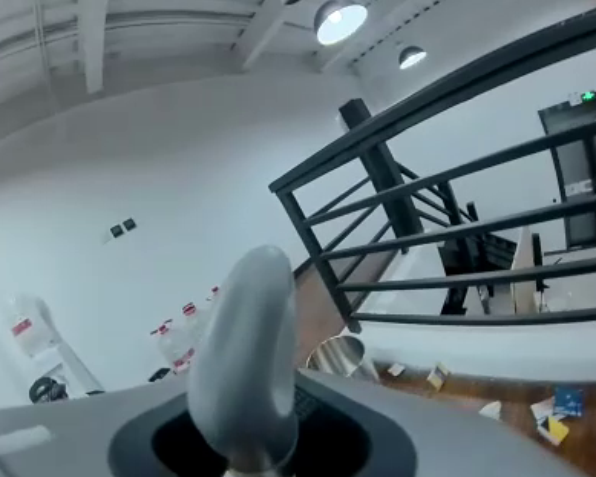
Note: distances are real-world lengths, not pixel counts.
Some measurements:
the point at column 331, row 71 / the point at column 316, row 115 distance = 1.51 m
the point at column 461, row 131 observed depth = 4.19 m
the point at column 432, row 364 depth estimate = 0.83 m
